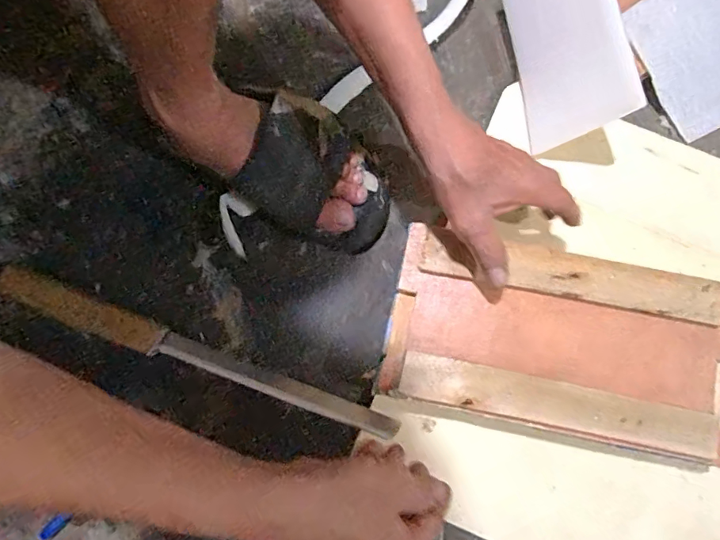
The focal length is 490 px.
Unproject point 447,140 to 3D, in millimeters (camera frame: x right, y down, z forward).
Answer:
(60, -89, 332)

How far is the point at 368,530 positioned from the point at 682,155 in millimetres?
459

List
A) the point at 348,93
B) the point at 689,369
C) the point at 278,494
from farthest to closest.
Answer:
the point at 348,93 > the point at 689,369 > the point at 278,494

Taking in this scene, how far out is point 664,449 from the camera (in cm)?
36.5

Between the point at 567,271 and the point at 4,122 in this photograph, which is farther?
the point at 4,122

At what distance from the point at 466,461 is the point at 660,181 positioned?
1.087 ft

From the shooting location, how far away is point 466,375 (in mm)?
385

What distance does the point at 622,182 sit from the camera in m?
0.468

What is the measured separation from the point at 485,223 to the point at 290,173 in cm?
20.4

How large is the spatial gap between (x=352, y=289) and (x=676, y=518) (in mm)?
351

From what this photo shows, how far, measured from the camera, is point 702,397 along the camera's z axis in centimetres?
37.6

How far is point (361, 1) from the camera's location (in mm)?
320

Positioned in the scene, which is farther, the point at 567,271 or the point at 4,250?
the point at 4,250

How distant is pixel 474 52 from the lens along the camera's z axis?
0.529 meters

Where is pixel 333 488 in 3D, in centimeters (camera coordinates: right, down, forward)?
(-1.4, 11.9, 27.0)

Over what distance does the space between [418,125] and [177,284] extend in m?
0.292

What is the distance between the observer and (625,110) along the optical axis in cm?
38.4

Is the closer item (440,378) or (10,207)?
(440,378)

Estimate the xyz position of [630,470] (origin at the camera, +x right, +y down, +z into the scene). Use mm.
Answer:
(235, 174, 404)

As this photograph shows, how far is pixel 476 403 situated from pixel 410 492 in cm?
10.4

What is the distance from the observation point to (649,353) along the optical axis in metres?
0.384

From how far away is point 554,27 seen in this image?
1.454ft

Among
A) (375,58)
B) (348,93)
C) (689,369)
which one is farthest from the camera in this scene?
(348,93)
